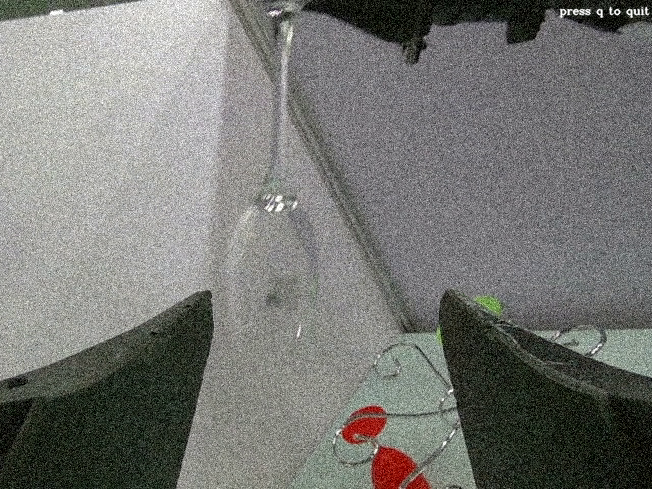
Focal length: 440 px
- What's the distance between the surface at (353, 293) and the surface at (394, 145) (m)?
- Measured point to point, the surface at (353, 293) and the surface at (394, 145) are 0.369m apart.
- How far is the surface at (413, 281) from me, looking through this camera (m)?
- The range from the camera to the surface at (413, 281) is 1.107m.
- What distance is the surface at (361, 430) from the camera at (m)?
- The surface at (361, 430) lies at roughly 0.652m from the camera.
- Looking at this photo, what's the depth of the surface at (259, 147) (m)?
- The surface at (259, 147) has a depth from the camera of 0.949m.
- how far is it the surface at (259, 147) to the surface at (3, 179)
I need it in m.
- The real-world distance between the surface at (259, 147) and the surface at (3, 179) is approximately 0.470m.
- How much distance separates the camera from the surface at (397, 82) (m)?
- The distance from the camera to the surface at (397, 82) is 0.869m.
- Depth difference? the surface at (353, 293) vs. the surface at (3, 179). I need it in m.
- With the surface at (3, 179) set to zero depth, the surface at (353, 293) sits at 0.470m.
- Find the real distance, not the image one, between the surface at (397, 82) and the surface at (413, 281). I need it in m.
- The surface at (413, 281) lies at a distance from the surface at (397, 82) of about 0.487m.
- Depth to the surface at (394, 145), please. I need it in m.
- The photo places the surface at (394, 145) at a depth of 0.945m.
